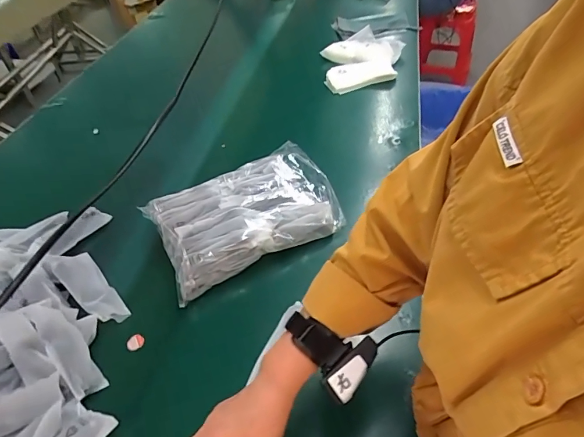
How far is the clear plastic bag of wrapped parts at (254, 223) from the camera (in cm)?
71.5
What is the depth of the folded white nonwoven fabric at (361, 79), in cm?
107.4
